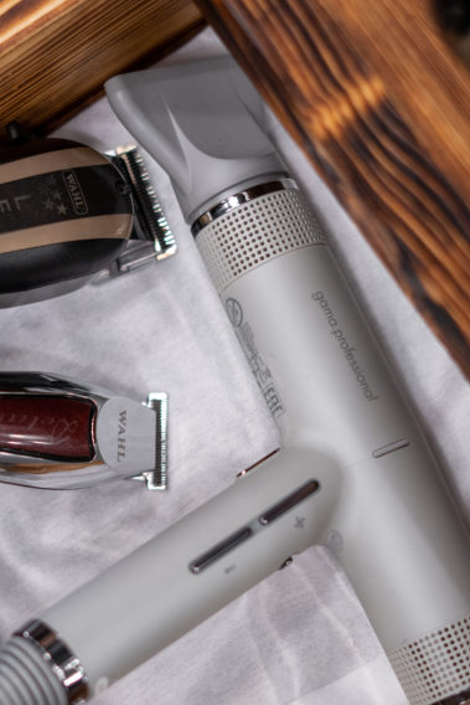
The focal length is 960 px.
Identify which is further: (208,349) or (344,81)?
(208,349)

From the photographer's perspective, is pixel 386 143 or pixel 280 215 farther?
pixel 280 215

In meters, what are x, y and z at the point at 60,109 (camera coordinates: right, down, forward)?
(-0.10, -0.14, 0.56)

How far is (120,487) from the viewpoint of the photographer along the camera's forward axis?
520 millimetres

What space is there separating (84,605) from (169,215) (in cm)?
23

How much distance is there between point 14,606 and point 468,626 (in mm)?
236

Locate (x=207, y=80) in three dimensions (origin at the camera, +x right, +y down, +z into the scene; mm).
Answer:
(-15, -143, 515)

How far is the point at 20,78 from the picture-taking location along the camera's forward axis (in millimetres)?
485

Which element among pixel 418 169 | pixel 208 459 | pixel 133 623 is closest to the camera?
pixel 418 169

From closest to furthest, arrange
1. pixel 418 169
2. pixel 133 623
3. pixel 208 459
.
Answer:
pixel 418 169, pixel 133 623, pixel 208 459

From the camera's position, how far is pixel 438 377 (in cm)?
51

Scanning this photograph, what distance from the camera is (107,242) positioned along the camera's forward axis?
0.51m

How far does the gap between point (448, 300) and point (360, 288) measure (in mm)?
179

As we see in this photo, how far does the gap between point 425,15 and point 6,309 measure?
279mm

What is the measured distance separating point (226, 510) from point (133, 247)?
0.56ft

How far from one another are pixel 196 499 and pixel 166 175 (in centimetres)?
18

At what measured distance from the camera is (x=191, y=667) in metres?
0.50

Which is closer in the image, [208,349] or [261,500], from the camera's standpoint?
[261,500]

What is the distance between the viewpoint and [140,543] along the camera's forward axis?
52cm

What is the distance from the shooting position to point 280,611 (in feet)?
1.66

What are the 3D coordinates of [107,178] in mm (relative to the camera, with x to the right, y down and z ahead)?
(-69, -93, 518)

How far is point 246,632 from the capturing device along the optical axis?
503 millimetres

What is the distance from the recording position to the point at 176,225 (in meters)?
0.54
